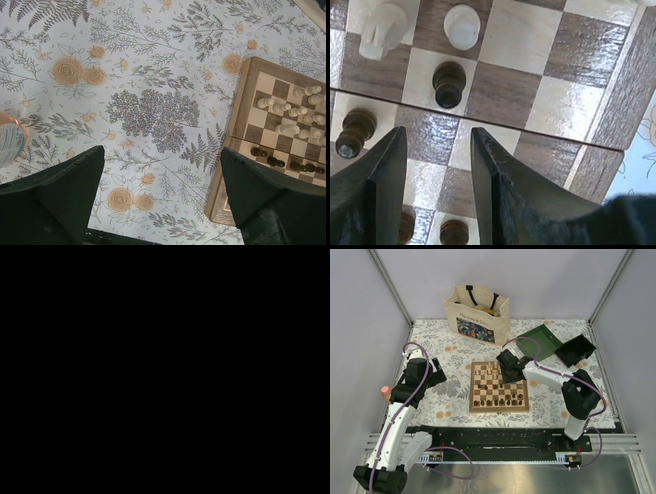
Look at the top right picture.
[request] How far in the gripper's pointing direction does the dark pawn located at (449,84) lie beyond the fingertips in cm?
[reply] 1.4 cm
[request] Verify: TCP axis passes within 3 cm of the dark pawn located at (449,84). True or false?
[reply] True
